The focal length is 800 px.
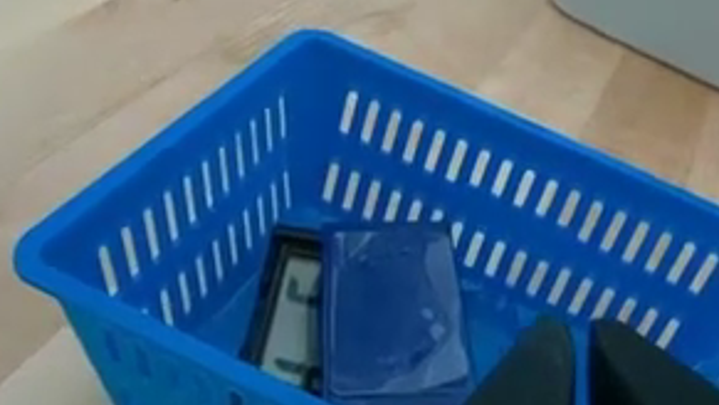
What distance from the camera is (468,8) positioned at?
39.6 centimetres

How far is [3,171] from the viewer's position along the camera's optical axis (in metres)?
0.267

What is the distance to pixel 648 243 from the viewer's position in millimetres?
223

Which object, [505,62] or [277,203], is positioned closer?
[277,203]

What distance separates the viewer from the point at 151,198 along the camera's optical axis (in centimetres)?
19.9

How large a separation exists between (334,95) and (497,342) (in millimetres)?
90

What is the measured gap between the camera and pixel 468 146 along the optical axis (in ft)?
0.771

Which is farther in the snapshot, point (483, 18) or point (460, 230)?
point (483, 18)

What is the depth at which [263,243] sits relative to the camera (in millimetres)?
251

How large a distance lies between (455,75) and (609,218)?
5.63 inches

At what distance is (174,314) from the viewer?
0.221m

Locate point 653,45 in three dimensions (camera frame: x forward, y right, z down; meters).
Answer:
(0.382, 0.147, -0.079)

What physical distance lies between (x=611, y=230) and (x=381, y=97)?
0.080 meters

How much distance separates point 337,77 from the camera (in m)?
0.242

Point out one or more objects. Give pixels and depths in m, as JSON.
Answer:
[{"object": "basket", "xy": [411, 334], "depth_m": 0.197}]

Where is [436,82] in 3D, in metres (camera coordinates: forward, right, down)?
(0.233, 0.023, -0.035)

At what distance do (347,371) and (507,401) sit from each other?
0.116 m

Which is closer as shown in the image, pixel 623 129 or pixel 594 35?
pixel 623 129
